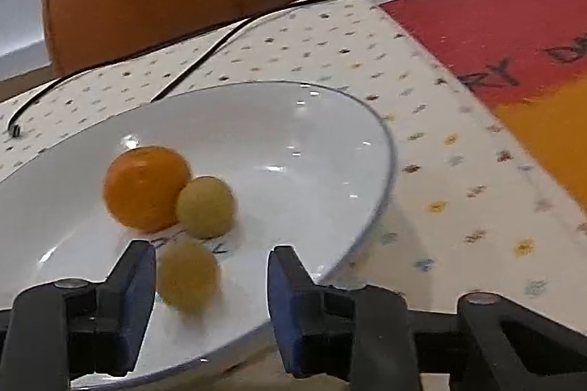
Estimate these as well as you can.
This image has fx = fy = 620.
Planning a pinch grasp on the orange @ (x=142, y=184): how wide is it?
36 mm
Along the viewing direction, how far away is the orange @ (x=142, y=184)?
279 mm
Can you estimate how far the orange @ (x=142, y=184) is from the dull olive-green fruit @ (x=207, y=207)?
34 mm
